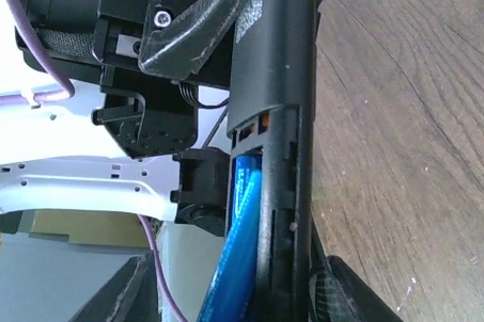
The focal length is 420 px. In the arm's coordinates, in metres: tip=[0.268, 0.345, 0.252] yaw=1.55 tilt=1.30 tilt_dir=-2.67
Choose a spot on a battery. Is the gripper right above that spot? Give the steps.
Battery: at (219, 321)
Going straight down, the gripper lands at: (253, 280)
Gap right in the picture ≈ -0.002 m
Gap up in the picture ≈ -0.009 m
Picture right, in the arm's axes = (cos(yaw), sin(yaw)) = (cos(1.55), sin(1.55)) = (0.021, 1.000)
Picture up, in the arm's axes = (-sin(yaw), cos(yaw)) = (-1.000, 0.021)
Move = gap right × picture right + gap up × picture up = -0.002 × (0.021, 1.000) + (-0.009) × (-1.000, 0.021) = (0.009, -0.002) m
New position = tip + move = (0.268, 0.345) + (0.009, -0.002) = (0.277, 0.343) m
Length of the move = √(0.009² + (-0.002)²) = 0.009 m
Lined up (within 0.02 m)? 0.009 < 0.02, so yes
